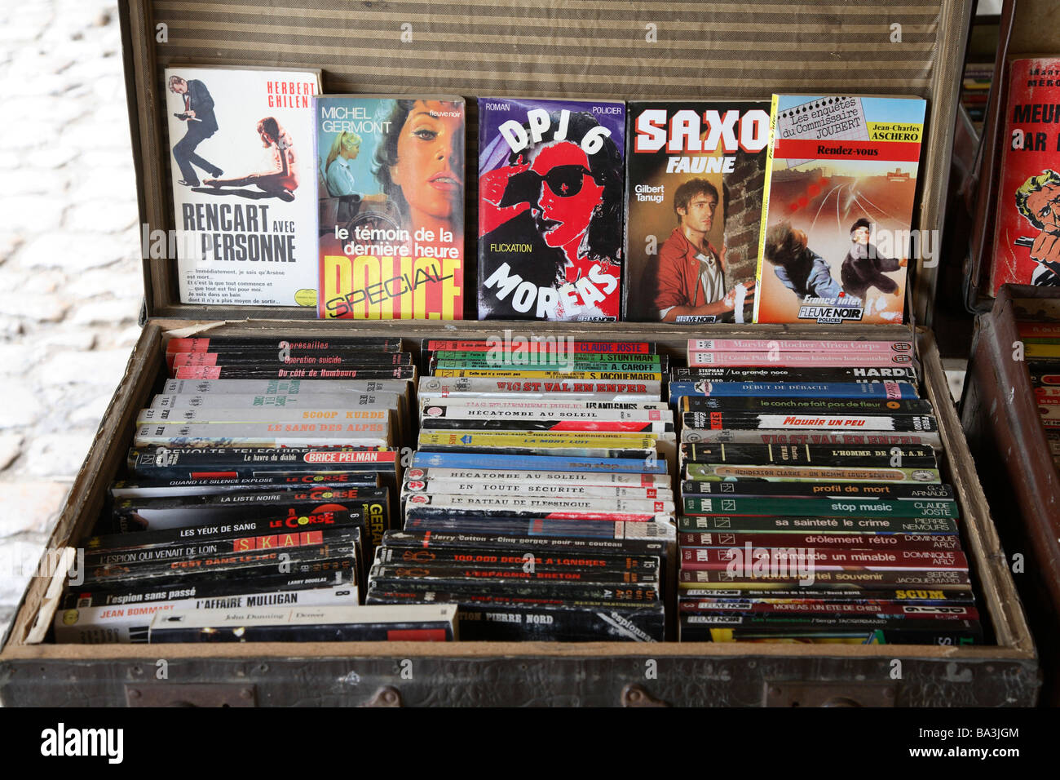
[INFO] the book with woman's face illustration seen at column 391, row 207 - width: 112 millimetres
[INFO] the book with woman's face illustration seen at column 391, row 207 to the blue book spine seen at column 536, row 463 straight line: 240 millimetres
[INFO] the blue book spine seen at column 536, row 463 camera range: 750 millimetres
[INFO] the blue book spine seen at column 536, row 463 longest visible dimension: 177 millimetres
